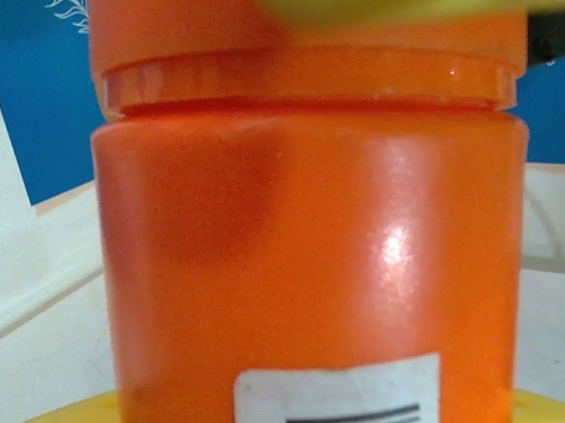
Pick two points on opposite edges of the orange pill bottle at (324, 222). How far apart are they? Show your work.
True size ~ 5.0 cm
Endpoints: (101, 222), (522, 222)
Apparent size = 522 - 101 = 421 px
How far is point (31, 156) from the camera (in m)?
0.607
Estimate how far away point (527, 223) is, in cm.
65.9
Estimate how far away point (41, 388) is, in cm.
48.3
